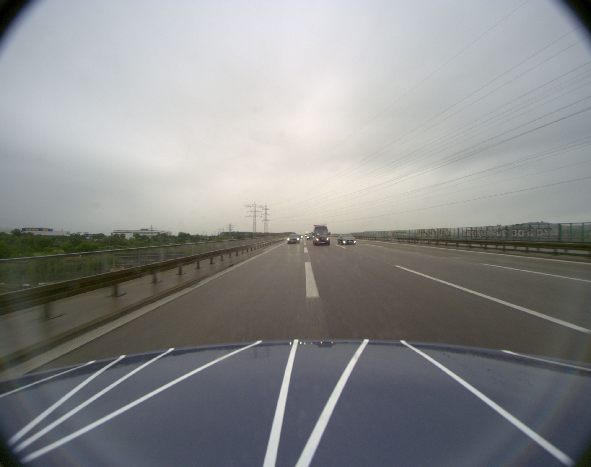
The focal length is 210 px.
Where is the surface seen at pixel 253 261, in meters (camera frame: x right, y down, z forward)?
(-2.62, 1.56, 12.63)

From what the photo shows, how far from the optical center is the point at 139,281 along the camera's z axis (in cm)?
535

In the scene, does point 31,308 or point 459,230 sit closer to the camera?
point 31,308

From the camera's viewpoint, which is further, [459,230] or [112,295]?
[459,230]

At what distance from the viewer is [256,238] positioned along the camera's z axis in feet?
78.8

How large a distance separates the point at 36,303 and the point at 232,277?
5.19 metres

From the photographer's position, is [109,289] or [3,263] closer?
[109,289]

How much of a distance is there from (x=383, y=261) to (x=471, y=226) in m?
41.9

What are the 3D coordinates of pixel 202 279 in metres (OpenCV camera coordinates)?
(-3.45, 1.61, 7.59)

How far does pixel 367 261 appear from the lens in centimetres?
1118

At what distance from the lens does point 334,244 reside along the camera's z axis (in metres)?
27.9

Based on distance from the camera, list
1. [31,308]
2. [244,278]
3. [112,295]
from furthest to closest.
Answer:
1. [244,278]
2. [112,295]
3. [31,308]

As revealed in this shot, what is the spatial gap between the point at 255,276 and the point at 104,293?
4.74 metres

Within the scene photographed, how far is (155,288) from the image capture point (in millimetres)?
6200

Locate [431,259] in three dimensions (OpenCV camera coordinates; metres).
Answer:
(7.50, 1.31, 11.57)

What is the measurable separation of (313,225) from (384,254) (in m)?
19.5

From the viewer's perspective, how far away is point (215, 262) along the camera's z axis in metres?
11.9

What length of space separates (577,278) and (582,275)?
0.80 metres

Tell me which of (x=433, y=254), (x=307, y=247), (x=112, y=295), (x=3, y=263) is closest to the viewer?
(x=112, y=295)

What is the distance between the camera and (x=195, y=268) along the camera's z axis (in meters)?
9.66

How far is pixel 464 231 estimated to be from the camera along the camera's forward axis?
42.3 metres

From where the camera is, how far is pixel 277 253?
1740 centimetres

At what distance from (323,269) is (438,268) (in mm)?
4819
